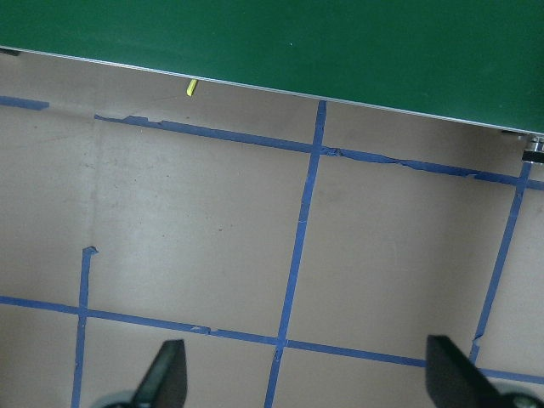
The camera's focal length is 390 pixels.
The depth of the spot at (344,201) is 0.46 m.
The camera sees the spot at (347,371) at a depth of 0.50 m.
From the spot at (348,93) to the spot at (479,233) it is 0.24 m.
Measured from the camera, the spot at (479,233) is 0.46 m away.
Looking at the spot at (467,171) and the spot at (138,15), the camera sits closer to the spot at (138,15).
The photo places the spot at (348,93) at a depth of 0.36 m.
The camera depth at the spot at (24,267) is 0.48 m.
